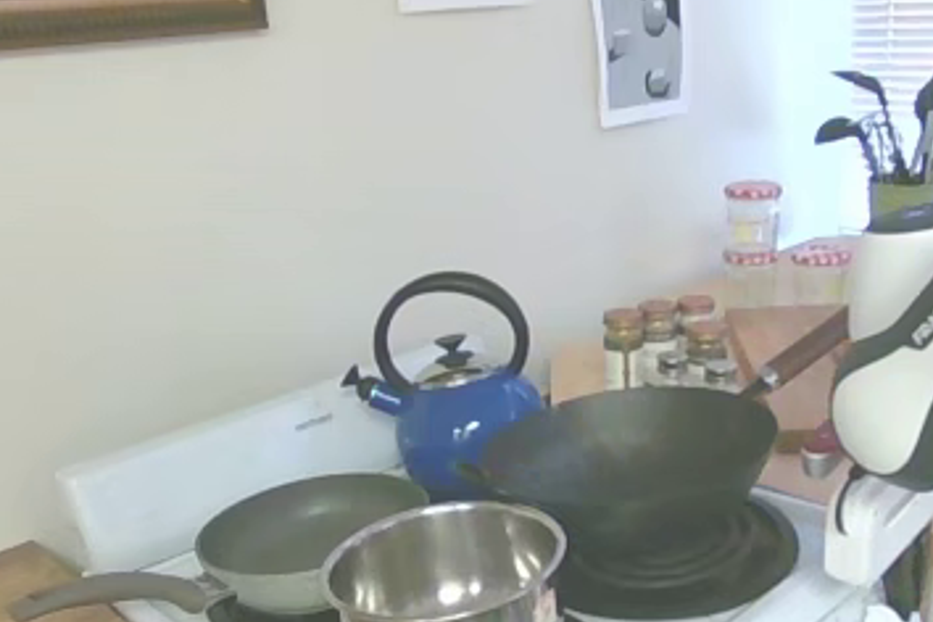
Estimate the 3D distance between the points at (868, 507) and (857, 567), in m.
0.048
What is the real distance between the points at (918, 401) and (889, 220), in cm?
16.9
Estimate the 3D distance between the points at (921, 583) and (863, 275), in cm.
28.8
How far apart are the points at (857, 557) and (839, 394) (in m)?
0.162
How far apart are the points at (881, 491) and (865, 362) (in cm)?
15.5
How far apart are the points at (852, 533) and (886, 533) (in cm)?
3.3
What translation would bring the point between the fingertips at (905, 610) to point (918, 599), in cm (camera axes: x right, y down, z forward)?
0.5, -1.2, -1.7
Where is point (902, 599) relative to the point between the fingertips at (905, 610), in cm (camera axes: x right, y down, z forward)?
-0.8, -1.2, -1.8
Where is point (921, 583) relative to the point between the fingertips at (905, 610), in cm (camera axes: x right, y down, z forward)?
0.5, -2.5, -2.2
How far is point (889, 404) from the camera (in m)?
0.596
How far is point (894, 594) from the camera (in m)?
0.852
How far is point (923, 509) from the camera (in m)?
0.790
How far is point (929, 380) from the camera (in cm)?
57.3
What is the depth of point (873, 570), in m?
0.749
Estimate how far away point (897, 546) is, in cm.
77.0
